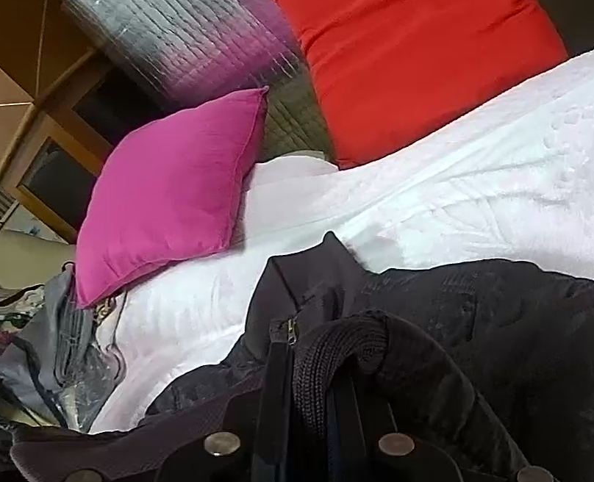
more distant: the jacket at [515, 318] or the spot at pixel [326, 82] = spot at pixel [326, 82]
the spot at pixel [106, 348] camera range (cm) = 79
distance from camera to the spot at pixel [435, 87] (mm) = 576
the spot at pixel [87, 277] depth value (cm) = 72
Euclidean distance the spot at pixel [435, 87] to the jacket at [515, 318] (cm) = 40
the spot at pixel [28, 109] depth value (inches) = 32
